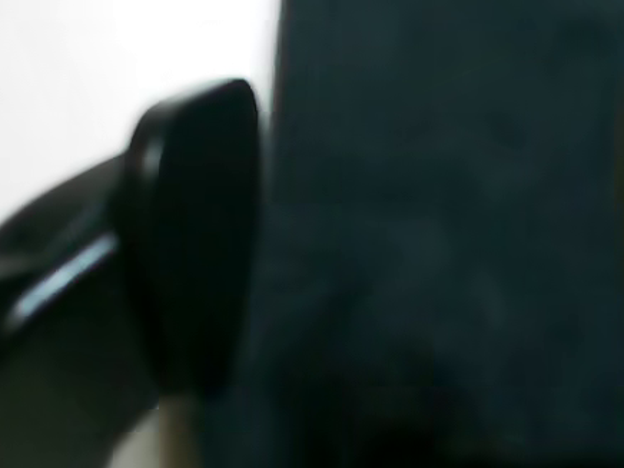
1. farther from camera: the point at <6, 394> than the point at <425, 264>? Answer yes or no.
no
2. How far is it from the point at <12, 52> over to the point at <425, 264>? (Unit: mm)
99 mm
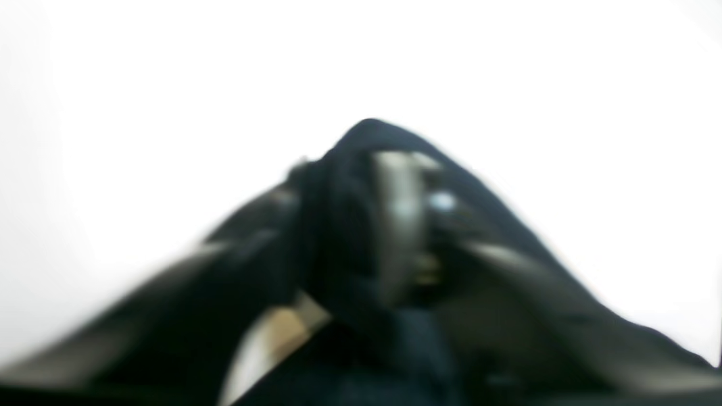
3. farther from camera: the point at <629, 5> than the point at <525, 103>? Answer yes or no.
yes
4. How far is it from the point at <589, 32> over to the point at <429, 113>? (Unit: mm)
165 mm
